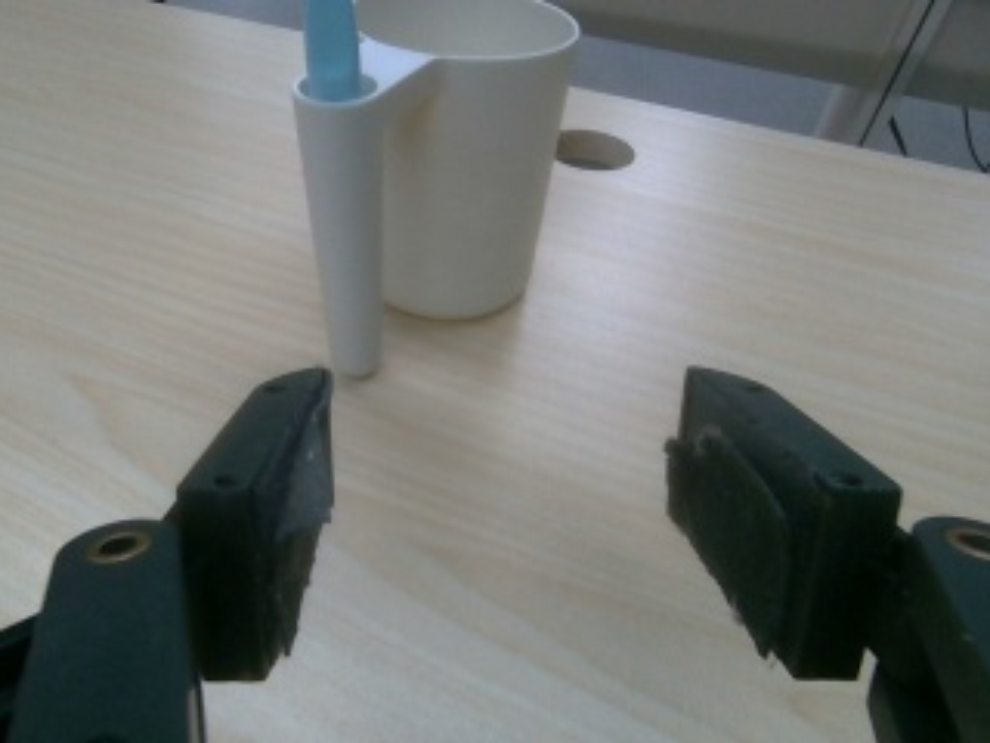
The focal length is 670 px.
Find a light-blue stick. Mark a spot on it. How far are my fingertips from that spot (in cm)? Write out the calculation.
Where the fingertips would meet: at (497, 423), depth ≈ 11.2 cm
Light-blue stick: at (332, 47), depth ≈ 15.3 cm
Ahead = object depth - fingertip depth = 15.3 - 11.2 = 4.1 cm
Right of the fingertips ≈ -3.4 cm
Down from the fingertips ≈ -8.3 cm
Straight-line distance = √(ahead² + right² + down²) = √(4.1² + (-3.4)² + (-8.3)²) = 9.9 cm
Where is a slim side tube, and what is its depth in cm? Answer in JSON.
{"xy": [344, 233], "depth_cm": 18.3}
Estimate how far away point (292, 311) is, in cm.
25.3
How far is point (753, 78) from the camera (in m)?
1.832
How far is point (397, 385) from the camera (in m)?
0.228
